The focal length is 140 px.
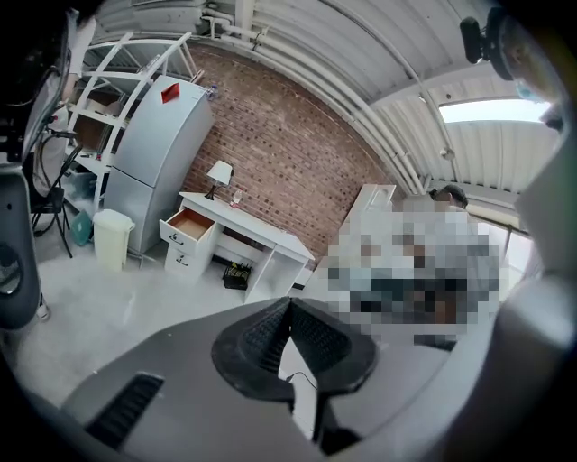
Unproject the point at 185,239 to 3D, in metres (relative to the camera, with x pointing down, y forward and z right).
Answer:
(0.071, 0.777, -0.689)

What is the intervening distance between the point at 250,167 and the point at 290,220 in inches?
33.14

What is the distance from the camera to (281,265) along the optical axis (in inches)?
63.13

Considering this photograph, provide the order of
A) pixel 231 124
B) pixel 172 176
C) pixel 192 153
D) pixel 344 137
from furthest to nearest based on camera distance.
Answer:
pixel 344 137
pixel 231 124
pixel 192 153
pixel 172 176

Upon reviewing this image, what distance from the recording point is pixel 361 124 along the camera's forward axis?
1.54 m

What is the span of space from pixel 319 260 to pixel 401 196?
220.6 cm

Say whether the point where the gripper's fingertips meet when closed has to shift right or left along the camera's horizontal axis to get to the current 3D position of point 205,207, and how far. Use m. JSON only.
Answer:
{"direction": "left", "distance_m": 0.628}

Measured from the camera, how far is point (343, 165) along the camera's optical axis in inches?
71.30

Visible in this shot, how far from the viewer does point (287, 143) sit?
1.53 metres

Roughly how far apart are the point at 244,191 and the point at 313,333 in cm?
165.4

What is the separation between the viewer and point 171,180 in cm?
101.0

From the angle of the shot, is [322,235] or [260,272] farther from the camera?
[322,235]

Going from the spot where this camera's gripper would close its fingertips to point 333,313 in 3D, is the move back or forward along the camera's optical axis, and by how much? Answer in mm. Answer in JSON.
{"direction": "back", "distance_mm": 33}

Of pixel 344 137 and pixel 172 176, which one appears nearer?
pixel 172 176

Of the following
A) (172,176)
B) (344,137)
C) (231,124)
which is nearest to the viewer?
(172,176)

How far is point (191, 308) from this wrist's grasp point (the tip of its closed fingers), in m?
1.24

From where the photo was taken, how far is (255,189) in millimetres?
1583

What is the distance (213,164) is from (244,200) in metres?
0.57

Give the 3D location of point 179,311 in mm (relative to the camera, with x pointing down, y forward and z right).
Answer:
(631, 774, -828)

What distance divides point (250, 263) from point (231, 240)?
1.438ft

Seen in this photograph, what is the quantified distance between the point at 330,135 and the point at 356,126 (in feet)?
1.54

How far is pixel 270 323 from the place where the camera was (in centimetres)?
7.7

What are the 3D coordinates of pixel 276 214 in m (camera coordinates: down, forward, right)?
(-0.187, 1.731, -0.162)

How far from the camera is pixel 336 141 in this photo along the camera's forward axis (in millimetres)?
1681

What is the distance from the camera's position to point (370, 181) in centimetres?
201.7

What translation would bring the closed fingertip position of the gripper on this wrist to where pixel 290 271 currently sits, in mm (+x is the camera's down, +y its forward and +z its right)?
(410, 1343, 11)
